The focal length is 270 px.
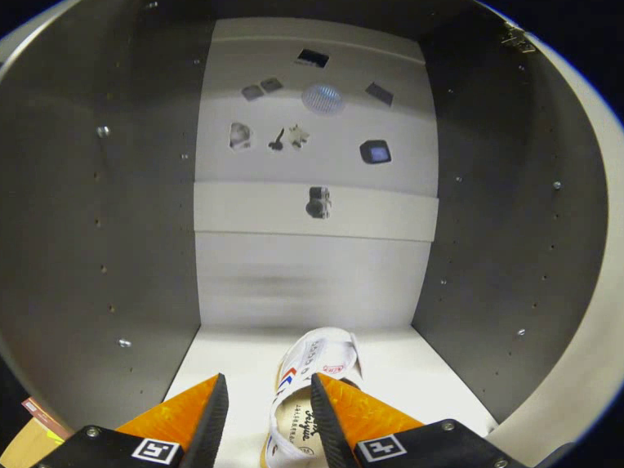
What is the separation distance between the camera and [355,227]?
373mm

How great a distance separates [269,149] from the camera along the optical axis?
1.133 feet

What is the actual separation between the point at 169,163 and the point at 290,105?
20.2 cm

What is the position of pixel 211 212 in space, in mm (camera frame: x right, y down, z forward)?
(-133, -35, 340)

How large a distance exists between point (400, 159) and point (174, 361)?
1.408 ft

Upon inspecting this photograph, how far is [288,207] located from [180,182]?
145 mm

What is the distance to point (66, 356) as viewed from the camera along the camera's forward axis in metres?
0.077

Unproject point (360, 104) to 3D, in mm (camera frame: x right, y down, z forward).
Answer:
(80, -226, 356)

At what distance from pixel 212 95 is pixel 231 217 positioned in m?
0.211

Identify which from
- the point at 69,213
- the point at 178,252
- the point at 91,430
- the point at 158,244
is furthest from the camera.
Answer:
the point at 178,252

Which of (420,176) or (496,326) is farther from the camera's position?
(420,176)

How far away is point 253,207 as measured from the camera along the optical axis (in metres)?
0.348

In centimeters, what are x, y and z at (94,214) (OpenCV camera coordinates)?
(-12.4, -1.8, 11.8)

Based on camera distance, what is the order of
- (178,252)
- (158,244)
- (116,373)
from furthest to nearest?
1. (178,252)
2. (158,244)
3. (116,373)

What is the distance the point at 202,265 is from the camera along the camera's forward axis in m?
0.350

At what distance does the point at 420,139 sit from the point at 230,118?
11.05 inches

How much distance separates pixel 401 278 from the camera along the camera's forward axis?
0.395 m

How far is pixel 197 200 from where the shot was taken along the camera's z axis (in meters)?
0.333

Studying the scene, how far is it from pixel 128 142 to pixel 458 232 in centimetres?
38.0

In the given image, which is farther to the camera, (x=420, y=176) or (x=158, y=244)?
(x=420, y=176)

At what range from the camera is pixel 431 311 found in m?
0.363

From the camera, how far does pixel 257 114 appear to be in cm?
33.7
